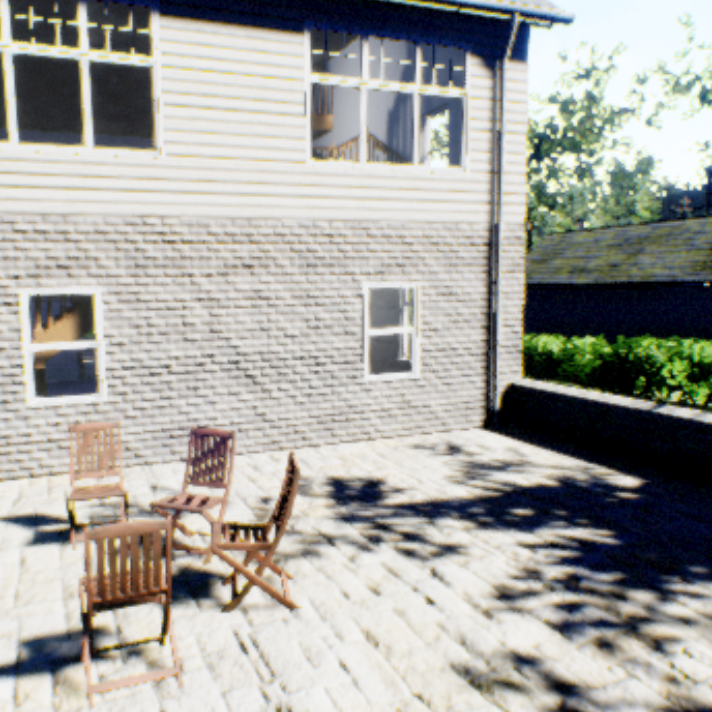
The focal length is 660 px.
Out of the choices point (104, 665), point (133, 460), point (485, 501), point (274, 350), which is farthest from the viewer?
point (274, 350)

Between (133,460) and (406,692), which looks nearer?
(406,692)

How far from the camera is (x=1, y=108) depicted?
14.8 metres

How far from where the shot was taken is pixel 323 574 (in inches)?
228

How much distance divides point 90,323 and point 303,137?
4145 mm

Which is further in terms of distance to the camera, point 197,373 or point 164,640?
point 197,373

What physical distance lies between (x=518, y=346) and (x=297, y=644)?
834 cm

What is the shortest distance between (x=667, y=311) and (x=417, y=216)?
1574 cm

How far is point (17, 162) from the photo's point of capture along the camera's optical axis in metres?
8.23

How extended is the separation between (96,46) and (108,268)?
4994 millimetres

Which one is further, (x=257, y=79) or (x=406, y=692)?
(x=257, y=79)

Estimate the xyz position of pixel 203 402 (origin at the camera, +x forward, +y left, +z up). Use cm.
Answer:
(958, 228, -68)

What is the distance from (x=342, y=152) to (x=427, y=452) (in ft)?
33.7

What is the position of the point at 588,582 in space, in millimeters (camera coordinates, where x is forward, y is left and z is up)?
(5742, -1933, -1914)

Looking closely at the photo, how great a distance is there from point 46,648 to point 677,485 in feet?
24.2

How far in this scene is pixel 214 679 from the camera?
4.19 metres

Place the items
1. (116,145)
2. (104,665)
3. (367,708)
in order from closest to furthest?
(367,708) → (104,665) → (116,145)

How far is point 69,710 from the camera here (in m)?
3.83

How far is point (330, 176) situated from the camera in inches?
399

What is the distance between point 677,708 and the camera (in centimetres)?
406

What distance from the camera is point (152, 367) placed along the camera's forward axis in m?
9.20

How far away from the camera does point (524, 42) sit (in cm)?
1146

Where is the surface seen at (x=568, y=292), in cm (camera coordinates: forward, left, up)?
(2748, -837, 253)
